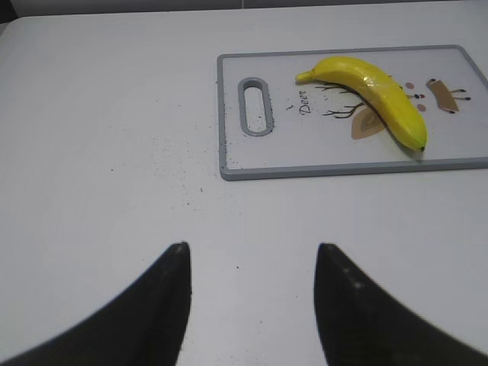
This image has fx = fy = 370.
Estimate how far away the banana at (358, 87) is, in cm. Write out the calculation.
True size ≈ 15.8 cm
Opposite edges: (318, 63), (425, 126)
Size in pixels = √((425 − 318)² + (126 − 63)²) = 124 px
Depth = focal length × true size / size in pixels = 370 × 15.8 / 124 = 47.1 cm
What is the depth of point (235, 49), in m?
0.566
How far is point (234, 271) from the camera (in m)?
0.348
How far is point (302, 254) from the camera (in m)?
0.355
